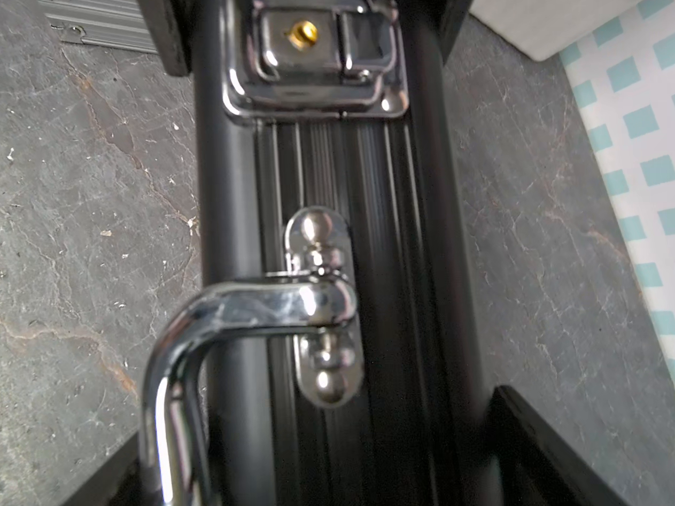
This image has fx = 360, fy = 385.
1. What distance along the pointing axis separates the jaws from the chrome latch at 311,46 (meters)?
The chrome latch at 311,46 is 0.022 m ahead.
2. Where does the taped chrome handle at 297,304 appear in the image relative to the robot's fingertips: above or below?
The taped chrome handle at 297,304 appears above the robot's fingertips in the image.
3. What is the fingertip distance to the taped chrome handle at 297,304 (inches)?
1.9 in from the fingertips.
